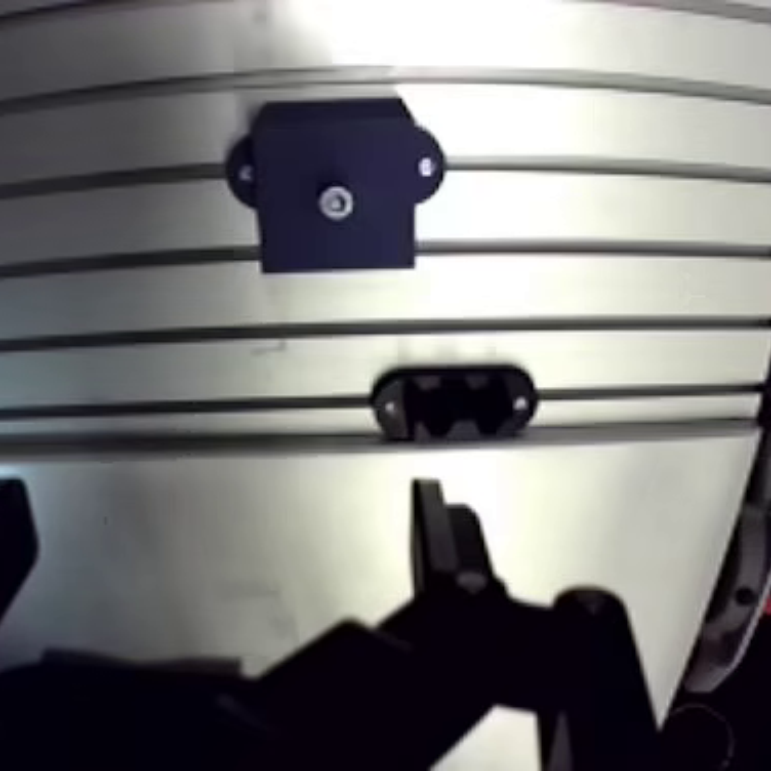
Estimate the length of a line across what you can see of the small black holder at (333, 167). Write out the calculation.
Real size ≈ 11.2 cm
Edge pixels: (233, 189), (440, 181)
Size in pixels = √((440 - 233)² + (189 - 181)²) = 207 px
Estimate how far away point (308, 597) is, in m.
0.562
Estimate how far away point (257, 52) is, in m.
0.383
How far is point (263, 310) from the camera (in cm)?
46.1
